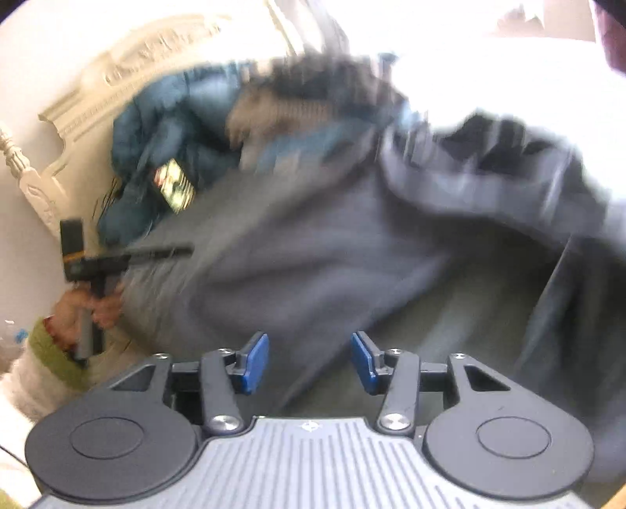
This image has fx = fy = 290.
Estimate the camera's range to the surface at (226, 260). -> 44.2 centimetres
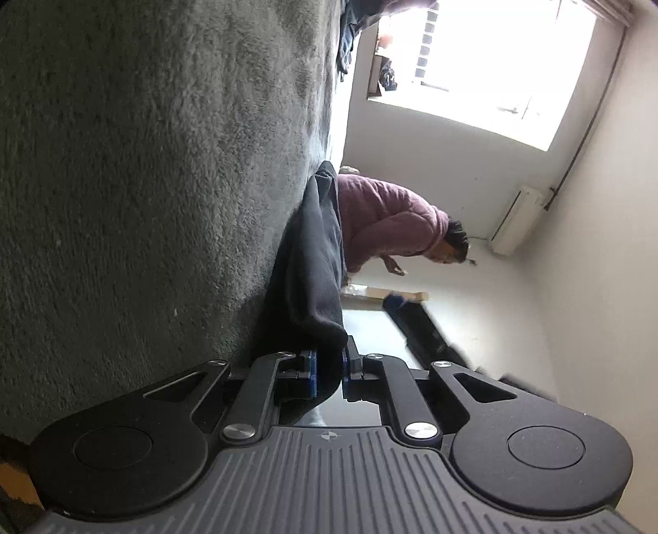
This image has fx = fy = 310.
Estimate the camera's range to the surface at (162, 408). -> 6.2 centimetres
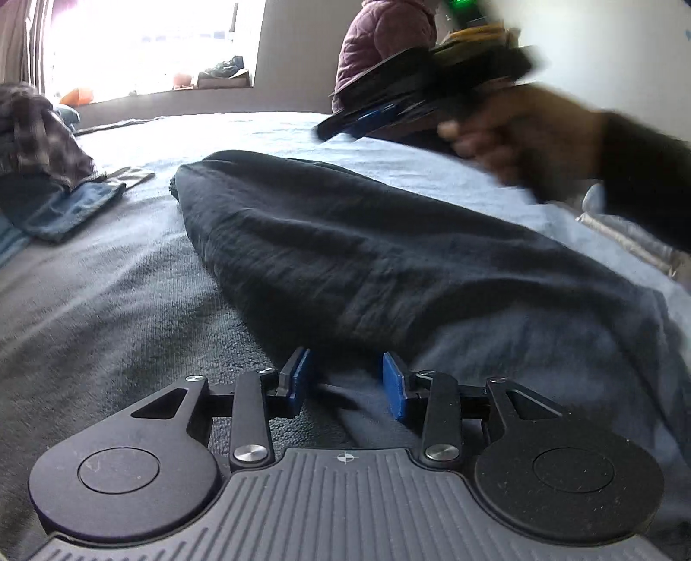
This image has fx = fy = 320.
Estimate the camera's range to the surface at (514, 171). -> 20.8 centimetres
